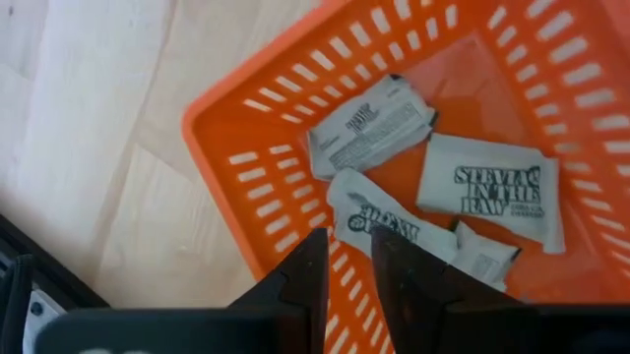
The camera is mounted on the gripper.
Question: If you were moving the white Stevia packet at (488, 181) instead, would you move it right or left, as the camera sees it, to put it dead centre?
Answer: left

Question: Compared with the right side of the image, does the left side show more or less of the orange bin at (515, 63)?
Answer: less

